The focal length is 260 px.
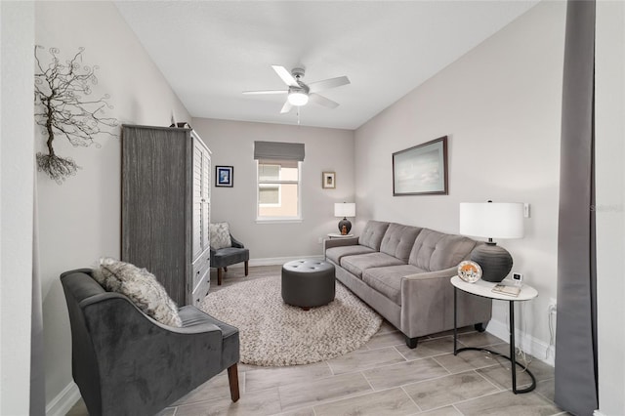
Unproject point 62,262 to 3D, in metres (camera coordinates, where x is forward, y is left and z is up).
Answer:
(1.53, 1.46, -0.32)

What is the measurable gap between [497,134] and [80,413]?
3.70 m

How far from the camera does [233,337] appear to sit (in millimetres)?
1613

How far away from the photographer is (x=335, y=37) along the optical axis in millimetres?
2459

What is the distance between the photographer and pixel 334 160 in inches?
214

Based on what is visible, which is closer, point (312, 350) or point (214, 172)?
point (312, 350)

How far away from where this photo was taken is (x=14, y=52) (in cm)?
72

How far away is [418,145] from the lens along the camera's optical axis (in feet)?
11.5

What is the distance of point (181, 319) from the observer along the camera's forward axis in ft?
5.51

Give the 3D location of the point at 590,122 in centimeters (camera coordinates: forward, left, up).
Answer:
(145, -154, 47)

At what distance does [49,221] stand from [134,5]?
179cm

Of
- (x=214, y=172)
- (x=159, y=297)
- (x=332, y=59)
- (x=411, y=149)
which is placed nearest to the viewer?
(x=159, y=297)

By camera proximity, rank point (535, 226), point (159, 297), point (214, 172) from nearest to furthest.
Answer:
point (159, 297)
point (535, 226)
point (214, 172)

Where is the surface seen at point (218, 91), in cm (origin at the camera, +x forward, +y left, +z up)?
(364, 131, 162)

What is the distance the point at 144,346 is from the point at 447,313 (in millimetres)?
2266

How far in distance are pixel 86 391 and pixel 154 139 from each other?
176cm

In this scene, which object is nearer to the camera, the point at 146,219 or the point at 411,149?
the point at 146,219

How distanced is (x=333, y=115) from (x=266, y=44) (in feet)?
7.32

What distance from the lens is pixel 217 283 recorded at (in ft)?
12.8

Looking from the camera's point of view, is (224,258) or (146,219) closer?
(146,219)

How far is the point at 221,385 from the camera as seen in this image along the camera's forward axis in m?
1.78

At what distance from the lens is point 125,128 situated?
2.15m

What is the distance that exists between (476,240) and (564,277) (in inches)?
42.1
